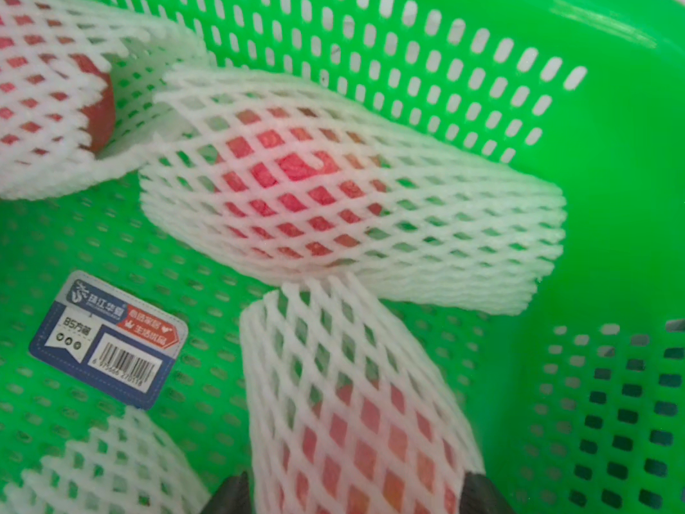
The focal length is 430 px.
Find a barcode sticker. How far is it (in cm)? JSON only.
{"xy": [107, 336], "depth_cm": 17.0}
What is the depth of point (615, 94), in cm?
11.9
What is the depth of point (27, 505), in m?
0.127
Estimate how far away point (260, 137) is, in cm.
12.8
